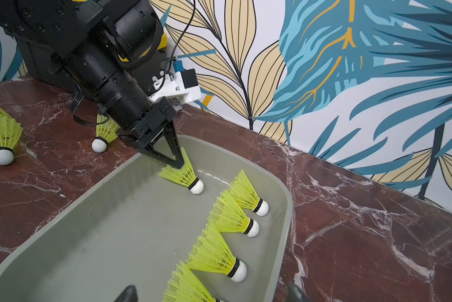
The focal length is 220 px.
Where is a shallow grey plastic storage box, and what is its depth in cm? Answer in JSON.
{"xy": [118, 240], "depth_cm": 32.1}
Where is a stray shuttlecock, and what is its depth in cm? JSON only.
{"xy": [210, 258], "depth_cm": 28.1}
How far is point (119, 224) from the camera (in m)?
0.339
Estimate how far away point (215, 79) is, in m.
0.608
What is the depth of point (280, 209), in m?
0.358
